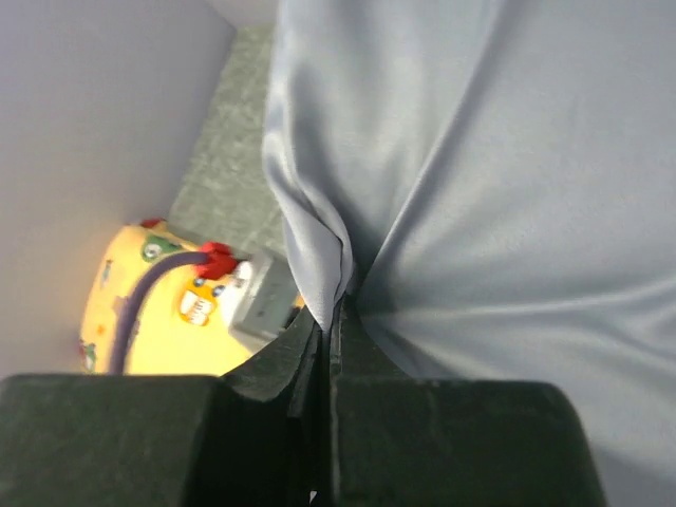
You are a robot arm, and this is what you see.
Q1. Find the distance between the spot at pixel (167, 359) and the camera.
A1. 495 mm

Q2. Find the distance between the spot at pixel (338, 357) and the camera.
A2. 88 mm

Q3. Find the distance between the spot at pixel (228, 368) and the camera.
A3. 443 mm

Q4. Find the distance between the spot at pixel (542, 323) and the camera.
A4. 182 mm

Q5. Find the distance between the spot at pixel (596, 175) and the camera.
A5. 181 mm

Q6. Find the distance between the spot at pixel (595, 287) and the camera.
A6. 179 mm

